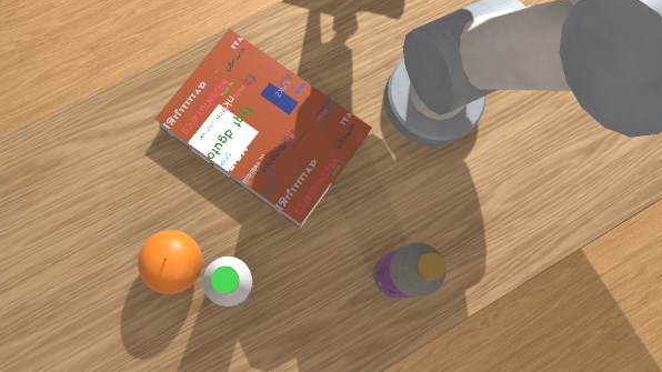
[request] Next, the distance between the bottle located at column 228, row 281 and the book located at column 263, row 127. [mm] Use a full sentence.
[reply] Going straight from the bottle located at column 228, row 281 to the book located at column 263, row 127 covers 239 millimetres.
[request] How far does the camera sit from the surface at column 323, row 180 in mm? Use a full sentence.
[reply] The depth of the surface at column 323, row 180 is 744 millimetres.
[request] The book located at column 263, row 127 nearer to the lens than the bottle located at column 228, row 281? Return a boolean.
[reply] False
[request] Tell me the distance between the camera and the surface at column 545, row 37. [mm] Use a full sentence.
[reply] Measured from the camera, the surface at column 545, row 37 is 488 millimetres away.
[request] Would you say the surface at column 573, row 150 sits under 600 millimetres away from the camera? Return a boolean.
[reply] False
